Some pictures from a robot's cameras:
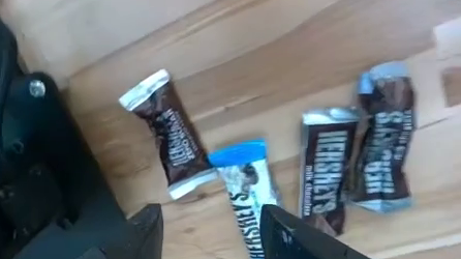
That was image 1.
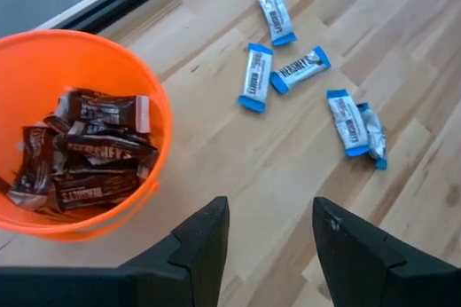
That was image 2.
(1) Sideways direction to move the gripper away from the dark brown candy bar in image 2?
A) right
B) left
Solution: A)
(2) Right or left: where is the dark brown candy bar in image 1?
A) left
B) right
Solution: B)
